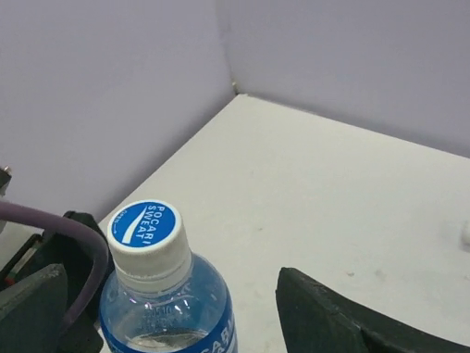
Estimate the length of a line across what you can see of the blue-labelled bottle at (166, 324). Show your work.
Actual size ~ 6.2 cm
Edge pixels: (103, 334), (233, 315)
Size in pixels = sqrt((233 - 103)**2 + (334 - 315)**2) = 131 px
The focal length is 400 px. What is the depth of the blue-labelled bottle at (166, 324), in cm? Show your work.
Distance = focal length * actual size / size in pixels = 400 * 6.2 / 131 = 18.9 cm
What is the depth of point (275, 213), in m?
0.682
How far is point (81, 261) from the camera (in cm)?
25.9
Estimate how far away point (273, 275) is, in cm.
61.0
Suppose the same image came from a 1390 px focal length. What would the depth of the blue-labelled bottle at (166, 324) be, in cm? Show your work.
Distance = focal length * actual size / size in pixels = 1390 * 6.2 / 131 = 65.8 cm
